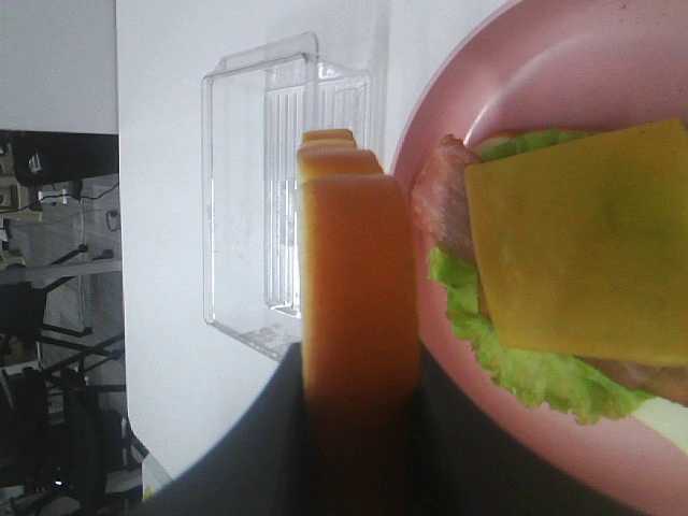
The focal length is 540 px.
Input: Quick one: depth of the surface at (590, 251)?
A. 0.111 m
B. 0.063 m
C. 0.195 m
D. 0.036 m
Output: C
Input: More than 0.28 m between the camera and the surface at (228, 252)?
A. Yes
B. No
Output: A
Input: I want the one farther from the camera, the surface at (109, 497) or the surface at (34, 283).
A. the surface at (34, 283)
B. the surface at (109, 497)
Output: A
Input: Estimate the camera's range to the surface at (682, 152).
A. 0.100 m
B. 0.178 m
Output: B
